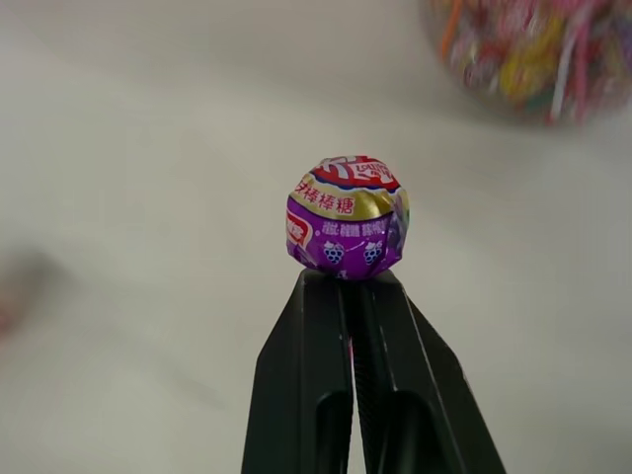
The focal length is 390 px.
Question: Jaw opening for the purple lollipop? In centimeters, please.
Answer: 2.7 centimeters

